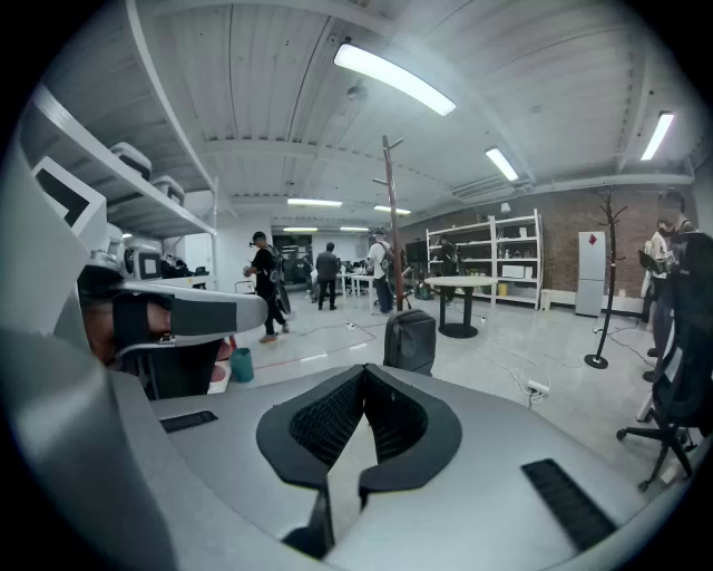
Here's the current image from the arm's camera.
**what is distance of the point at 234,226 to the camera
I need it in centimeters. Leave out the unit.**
387.5

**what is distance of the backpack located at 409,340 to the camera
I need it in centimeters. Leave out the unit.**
75.6

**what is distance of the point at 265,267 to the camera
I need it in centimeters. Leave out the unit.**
187.9

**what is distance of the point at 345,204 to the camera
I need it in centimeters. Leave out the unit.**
444.6

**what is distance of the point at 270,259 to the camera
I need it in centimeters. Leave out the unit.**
186.8

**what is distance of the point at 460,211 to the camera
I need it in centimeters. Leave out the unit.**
402.7

